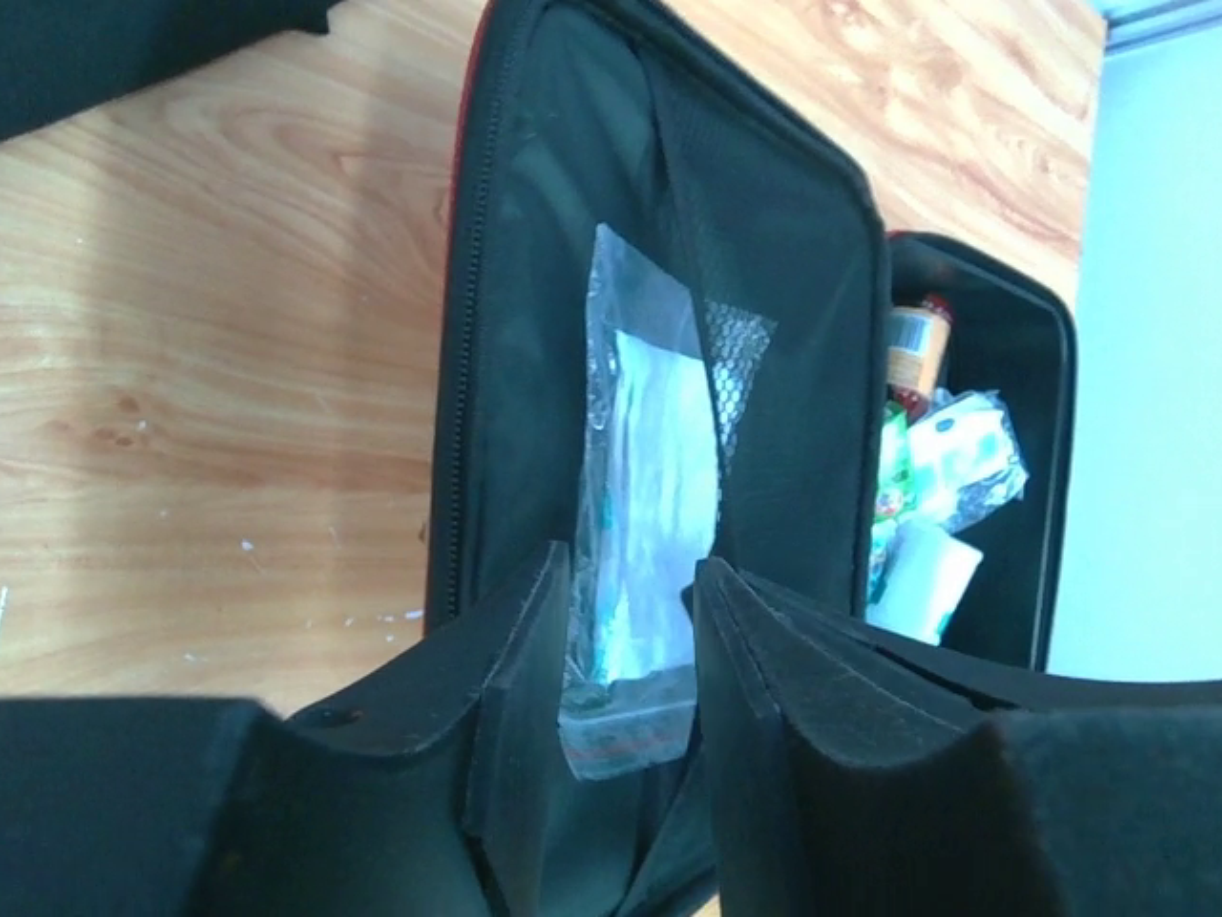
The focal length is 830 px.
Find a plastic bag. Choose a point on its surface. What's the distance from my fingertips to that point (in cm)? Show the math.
Where the fingertips would meet: at (627, 569), depth ≈ 14.9 cm
Plastic bag: at (648, 501), depth ≈ 22.1 cm
Ahead = object depth − fingertip depth = 22.1 − 14.9 = 7.2 cm
Right of the fingertips ≈ 0.5 cm
Down from the fingertips ≈ -0.9 cm
Straight-line distance = √(ahead² + right² + down²) = √(7.2² + 0.5² + (-0.9)²) = 7.3 cm
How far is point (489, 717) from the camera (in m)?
0.077
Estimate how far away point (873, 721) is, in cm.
7.5
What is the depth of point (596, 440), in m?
0.204
